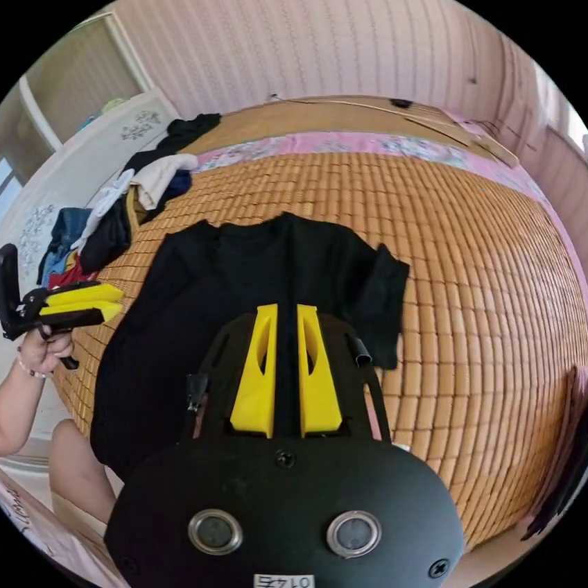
camera to pixel x=419, y=439 distance pls
Tell me briefly. -> The z-distance from the camera to pixel x=419, y=439 is 0.157 meters.
Can you tell how far pixel x=339, y=281 is from the camera? Tell me briefly. -> In camera coordinates, pixel x=339, y=281 has a depth of 0.262 meters.
What's the z-distance of pixel x=182, y=364 from the camera? Tell me briefly. -> The camera sees pixel x=182, y=364 at a depth of 0.239 meters.
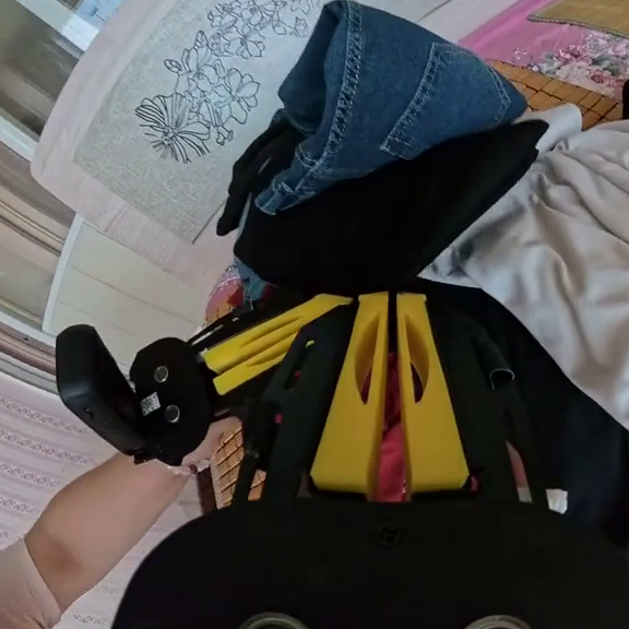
camera to pixel x=198, y=138 distance pls
Tell me briefly. -> The z-distance from the camera to pixel x=198, y=138 is 0.580 meters.
Can you tell how far pixel x=485, y=538 is from the camera? Tell me briefly. -> In camera coordinates, pixel x=485, y=538 has a depth of 0.039 meters.
What's the z-distance of pixel x=305, y=533 from the camera? Tell me briefly. -> The camera sees pixel x=305, y=533 at a depth of 0.048 meters.
